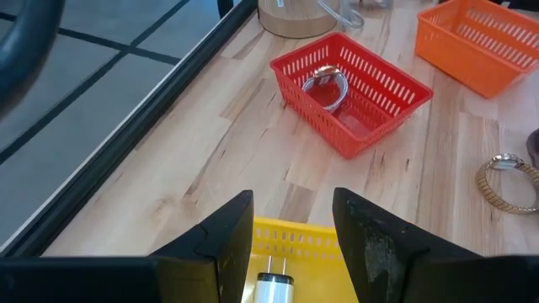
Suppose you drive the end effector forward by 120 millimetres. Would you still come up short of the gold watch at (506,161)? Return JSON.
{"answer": true}

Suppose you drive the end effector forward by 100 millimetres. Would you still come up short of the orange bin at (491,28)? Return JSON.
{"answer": true}

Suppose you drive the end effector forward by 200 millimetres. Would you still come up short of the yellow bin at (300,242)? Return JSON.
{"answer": false}

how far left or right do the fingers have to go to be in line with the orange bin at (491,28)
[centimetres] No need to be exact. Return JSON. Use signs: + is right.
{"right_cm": 30}

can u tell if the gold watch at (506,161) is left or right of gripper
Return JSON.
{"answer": "right"}

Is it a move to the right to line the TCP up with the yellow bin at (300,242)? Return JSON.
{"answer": true}

